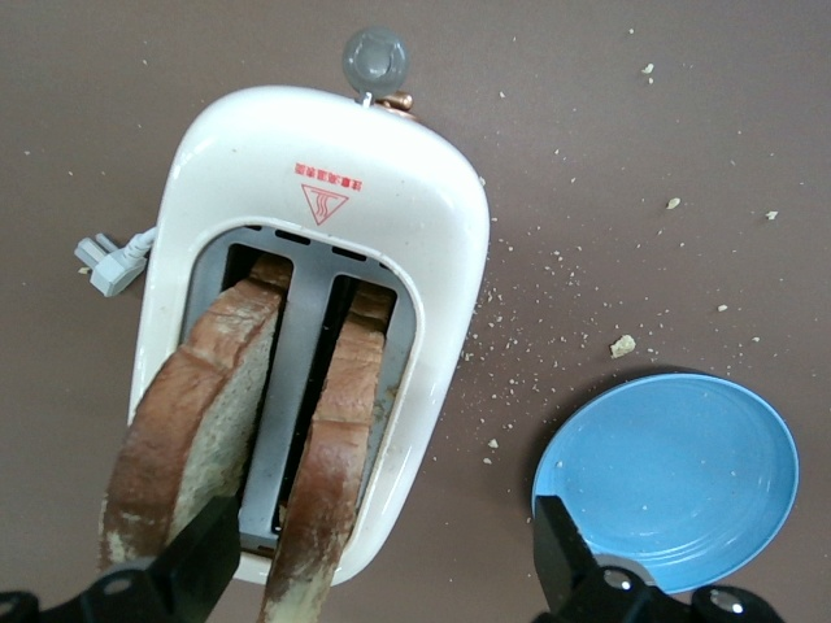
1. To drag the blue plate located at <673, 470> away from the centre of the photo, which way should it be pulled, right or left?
right
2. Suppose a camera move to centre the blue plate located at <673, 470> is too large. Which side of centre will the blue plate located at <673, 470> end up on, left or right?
left
